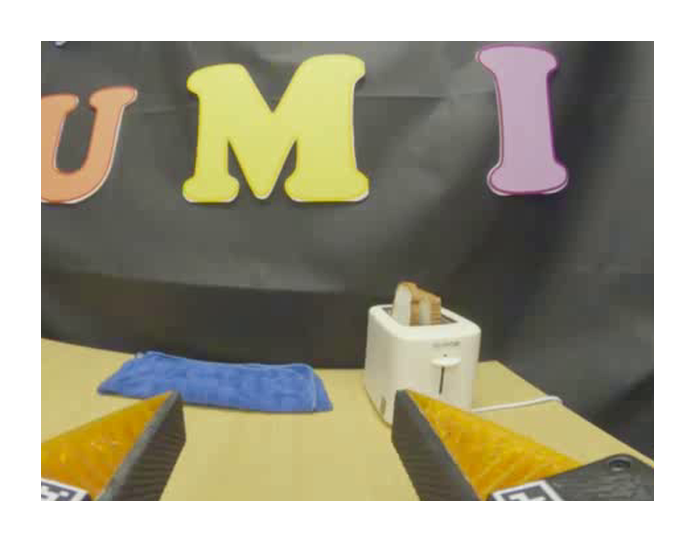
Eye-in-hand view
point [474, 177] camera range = 68 centimetres.
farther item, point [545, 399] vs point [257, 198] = Point [257, 198].
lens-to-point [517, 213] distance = 68 centimetres.
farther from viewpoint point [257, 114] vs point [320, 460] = Point [257, 114].
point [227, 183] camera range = 74 centimetres.
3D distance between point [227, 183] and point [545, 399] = 70 centimetres.
